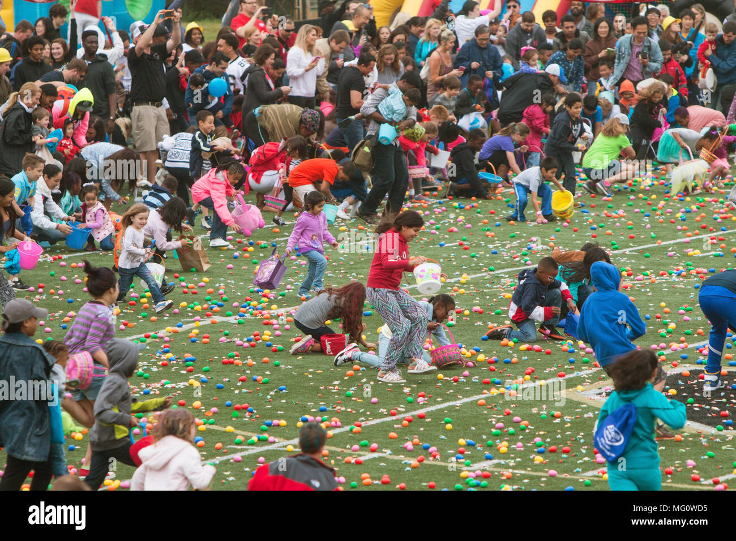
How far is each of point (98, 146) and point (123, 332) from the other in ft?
20.0

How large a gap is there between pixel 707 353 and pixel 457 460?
11.9 ft

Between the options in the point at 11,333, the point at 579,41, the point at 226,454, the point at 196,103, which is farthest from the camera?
the point at 579,41

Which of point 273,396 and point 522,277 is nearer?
point 273,396

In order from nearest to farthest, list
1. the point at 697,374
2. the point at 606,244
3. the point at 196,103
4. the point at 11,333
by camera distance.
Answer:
1. the point at 11,333
2. the point at 697,374
3. the point at 606,244
4. the point at 196,103

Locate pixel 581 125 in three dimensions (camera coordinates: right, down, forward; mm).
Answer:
(4155, -2831, 19609)

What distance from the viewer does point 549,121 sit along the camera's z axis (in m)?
20.4

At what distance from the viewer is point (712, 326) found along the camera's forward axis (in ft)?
31.8

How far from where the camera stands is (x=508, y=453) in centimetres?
824

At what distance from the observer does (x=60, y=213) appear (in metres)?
14.9

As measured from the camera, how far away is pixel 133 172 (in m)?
17.2

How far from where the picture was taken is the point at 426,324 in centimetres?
1030

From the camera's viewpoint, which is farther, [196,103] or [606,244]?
[196,103]

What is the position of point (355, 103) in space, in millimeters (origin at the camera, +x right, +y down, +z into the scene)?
(-232, -3048, 18328)

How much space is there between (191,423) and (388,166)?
1073 cm

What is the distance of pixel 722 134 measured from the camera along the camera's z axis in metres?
18.7

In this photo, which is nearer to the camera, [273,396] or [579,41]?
[273,396]

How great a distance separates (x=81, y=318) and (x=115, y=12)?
17.7 metres

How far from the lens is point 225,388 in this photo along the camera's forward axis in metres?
9.94

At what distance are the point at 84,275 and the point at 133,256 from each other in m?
2.04

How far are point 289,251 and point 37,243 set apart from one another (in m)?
4.33

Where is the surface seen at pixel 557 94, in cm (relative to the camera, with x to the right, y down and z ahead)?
(428, -399, 2273)

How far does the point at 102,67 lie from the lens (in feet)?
60.9
